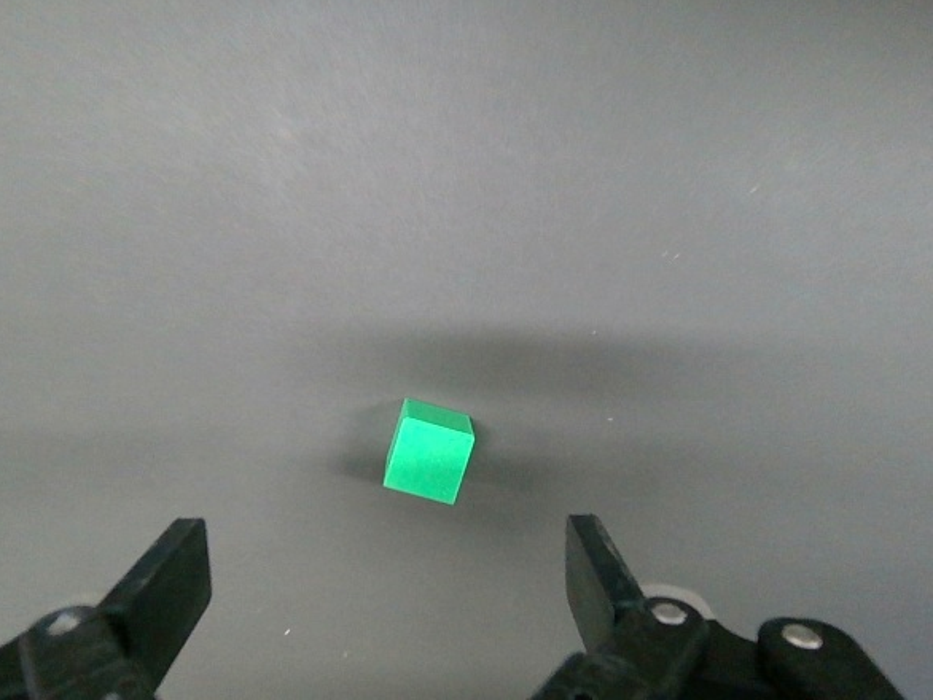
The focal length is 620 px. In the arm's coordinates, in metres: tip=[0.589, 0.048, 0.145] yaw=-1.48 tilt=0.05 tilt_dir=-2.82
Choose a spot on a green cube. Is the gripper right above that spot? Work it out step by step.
Green cube: at (429, 451)
Where the gripper would land: (402, 427)
Offset right in the image ≈ 0.012 m
Offset up in the image ≈ -0.011 m
Image right, in the arm's axes = (cos(yaw), sin(yaw)) = (cos(-1.48), sin(-1.48)) = (0.091, -0.996)
Image up, in the arm's axes = (-sin(yaw), cos(yaw)) = (0.996, 0.091)
Move = offset right × image right + offset up × image up = 0.012 × (0.091, -0.996) + (-0.011) × (0.996, 0.091) = (-0.010, -0.013) m
New position = tip + move = (0.589, 0.048) + (-0.010, -0.013) = (0.579, 0.035) m
Length of the move = √((-0.010)² + (-0.013)²) = 0.016 m
Lined up (within 0.02 m)? 0.016 < 0.02, so yes
